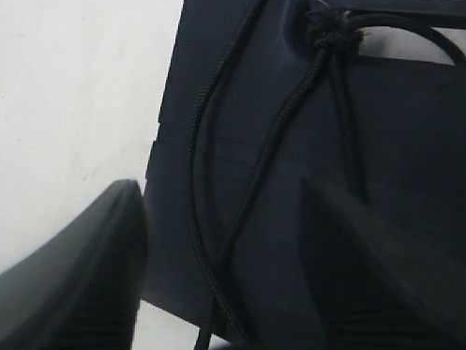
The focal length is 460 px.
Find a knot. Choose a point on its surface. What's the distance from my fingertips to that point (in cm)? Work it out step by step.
Where the fingertips would meet: pixel (221, 231), depth ≈ 12.0 cm
Knot: pixel (327, 30), depth ≈ 24.9 cm
Forward = object depth - fingertip depth = 24.9 - 12.0 = 12.9 cm
Right of the fingertips ≈ 5.9 cm
Down from the fingertips ≈ -7.4 cm
Total distance = √(forward² + right² + down²) = √(12.9² + 5.9² + (-7.4)²) = 16.0 cm
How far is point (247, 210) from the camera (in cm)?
26.0
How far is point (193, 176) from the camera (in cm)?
27.9
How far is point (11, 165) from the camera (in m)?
0.440
